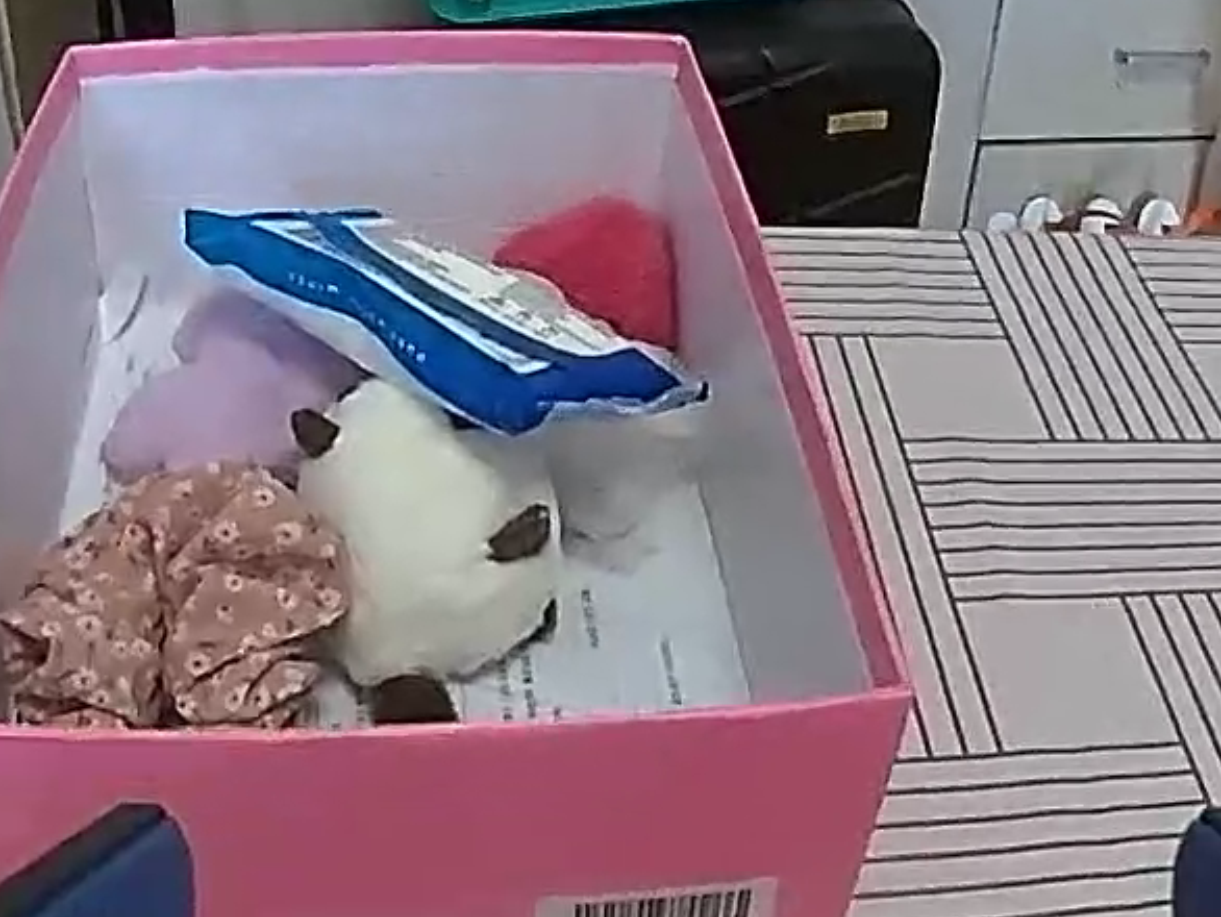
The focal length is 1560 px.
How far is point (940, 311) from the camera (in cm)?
58.1
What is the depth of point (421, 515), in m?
0.381
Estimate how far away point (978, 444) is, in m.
0.518
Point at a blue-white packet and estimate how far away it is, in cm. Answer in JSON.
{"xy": [478, 336], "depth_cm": 39.9}
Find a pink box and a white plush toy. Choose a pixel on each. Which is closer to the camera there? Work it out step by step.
Pink box: at (374, 872), depth ≈ 28.8 cm
White plush toy: at (444, 515), depth ≈ 38.2 cm
Comparison: 28.8 < 38.2
Closer: pink box
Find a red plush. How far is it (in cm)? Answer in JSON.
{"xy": [607, 251], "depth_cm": 50.4}
